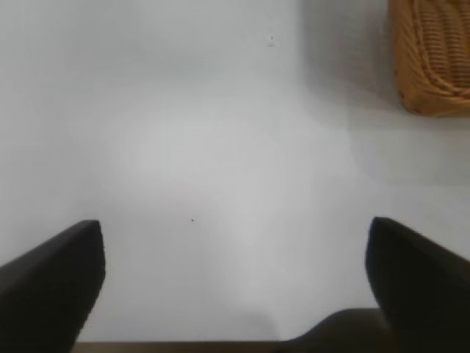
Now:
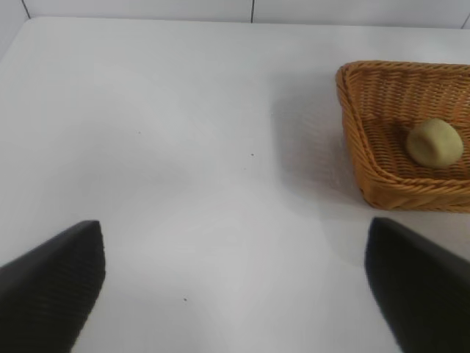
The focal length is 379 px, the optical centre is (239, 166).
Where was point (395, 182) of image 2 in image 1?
[451, 94]
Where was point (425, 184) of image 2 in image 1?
out of view
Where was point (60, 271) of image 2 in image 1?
on the gripper
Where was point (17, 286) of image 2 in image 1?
on the gripper
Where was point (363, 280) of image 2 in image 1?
[390, 200]
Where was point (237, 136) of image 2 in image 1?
[254, 17]
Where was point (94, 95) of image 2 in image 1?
out of view
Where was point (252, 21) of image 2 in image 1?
out of view
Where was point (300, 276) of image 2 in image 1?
[319, 193]
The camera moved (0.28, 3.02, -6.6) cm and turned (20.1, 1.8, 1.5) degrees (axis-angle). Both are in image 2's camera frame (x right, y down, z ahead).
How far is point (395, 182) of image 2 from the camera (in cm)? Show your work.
In image 1: (451, 94)
Lens distortion: small
With the camera's turn undone = (451, 94) rotated by (-20.1, -1.8, -1.5) degrees = (434, 223)
Parallax in y = 223 − 182 = 41 px
Pixels from centre = 223 − 166 = 57 px
Depth = (focal length × move down − pixels from centre × move ahead) ÷ parallax = (379 × 3.02 − 57 × (-6.6)) ÷ 41 = (1144.58 − (-376.2)) ÷ 41 = 1520.78 ÷ 41 = 37.1 cm
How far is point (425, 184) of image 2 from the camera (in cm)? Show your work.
In image 1: out of view, so can't triangulate
Depth ≈ 36.2 cm
